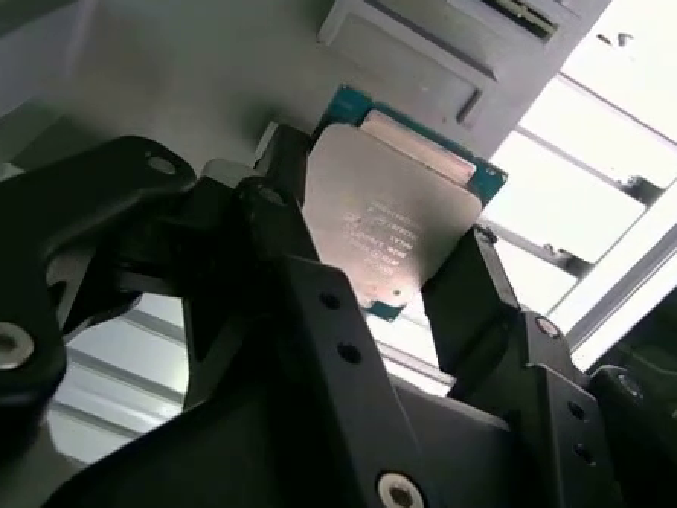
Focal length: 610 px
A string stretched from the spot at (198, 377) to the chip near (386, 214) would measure 62 mm.
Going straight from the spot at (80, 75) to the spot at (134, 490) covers 182 mm.
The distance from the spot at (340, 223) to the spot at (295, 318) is 65 mm.
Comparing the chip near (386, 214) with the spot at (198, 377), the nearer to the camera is the spot at (198, 377).
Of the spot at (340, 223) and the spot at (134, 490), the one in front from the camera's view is the spot at (134, 490).
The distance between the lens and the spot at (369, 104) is 131 mm.
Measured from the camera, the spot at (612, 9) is 191 mm away.
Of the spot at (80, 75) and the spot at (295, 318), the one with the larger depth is the spot at (80, 75).
